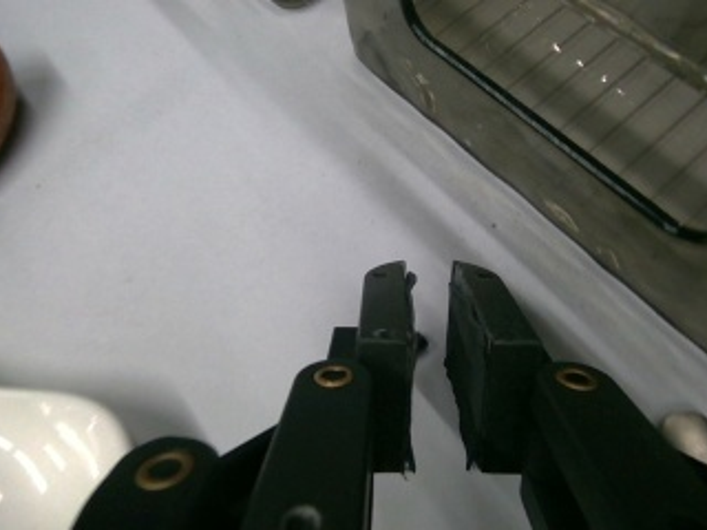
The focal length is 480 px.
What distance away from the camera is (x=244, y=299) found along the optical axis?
13.3 centimetres

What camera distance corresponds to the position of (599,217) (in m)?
0.103

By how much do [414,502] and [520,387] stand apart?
5.2cm

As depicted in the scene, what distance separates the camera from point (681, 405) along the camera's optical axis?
10.3 centimetres

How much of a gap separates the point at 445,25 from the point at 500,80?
1.12 inches

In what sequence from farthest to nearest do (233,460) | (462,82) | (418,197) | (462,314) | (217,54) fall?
1. (217,54)
2. (418,197)
3. (462,82)
4. (462,314)
5. (233,460)

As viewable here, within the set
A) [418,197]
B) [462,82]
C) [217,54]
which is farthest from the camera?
[217,54]

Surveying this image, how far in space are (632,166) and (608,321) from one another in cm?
4.4

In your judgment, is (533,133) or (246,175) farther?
(246,175)

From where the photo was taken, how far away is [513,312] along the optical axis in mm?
77

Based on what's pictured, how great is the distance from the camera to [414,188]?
13.5 centimetres

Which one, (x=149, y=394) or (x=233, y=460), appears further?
(x=149, y=394)

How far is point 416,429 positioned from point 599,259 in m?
0.061

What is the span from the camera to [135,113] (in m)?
0.164

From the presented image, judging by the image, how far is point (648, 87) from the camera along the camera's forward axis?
5.22 inches

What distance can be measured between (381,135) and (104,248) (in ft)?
0.292

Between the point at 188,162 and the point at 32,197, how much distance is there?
0.174 feet

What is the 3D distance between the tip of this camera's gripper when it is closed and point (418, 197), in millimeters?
34

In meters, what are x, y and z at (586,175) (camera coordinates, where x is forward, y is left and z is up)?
(0.097, -0.048, 0.019)

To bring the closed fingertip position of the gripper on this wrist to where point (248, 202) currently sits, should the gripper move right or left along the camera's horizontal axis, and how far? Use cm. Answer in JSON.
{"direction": "left", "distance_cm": 4.6}

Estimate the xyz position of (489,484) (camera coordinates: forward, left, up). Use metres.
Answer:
(0.105, -0.030, -0.049)

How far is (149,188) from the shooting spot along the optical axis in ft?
0.499

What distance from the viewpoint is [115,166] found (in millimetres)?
157

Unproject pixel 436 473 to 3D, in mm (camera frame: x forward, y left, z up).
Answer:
(108, -19, -48)

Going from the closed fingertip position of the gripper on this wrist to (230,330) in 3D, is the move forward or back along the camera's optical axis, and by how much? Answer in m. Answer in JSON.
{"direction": "forward", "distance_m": 0.018}

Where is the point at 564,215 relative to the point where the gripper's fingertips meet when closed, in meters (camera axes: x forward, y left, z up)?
(0.003, -0.037, 0.019)

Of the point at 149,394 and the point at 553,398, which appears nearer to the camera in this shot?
the point at 553,398
